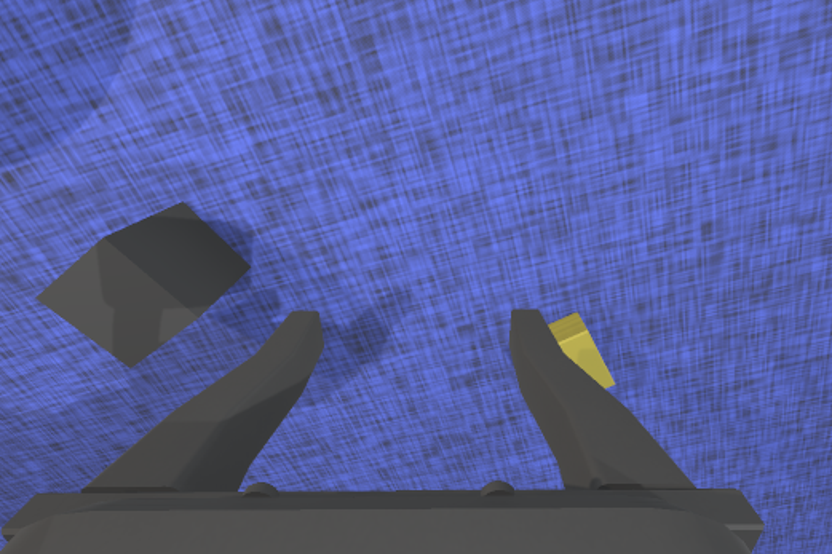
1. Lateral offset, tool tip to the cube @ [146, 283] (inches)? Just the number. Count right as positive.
-4
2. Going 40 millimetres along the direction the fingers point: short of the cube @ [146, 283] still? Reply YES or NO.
NO.
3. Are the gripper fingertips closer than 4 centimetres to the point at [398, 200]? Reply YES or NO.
NO.
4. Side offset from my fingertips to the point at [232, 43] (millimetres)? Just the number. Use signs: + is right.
-77
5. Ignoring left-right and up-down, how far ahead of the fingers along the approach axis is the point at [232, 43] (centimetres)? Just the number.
7
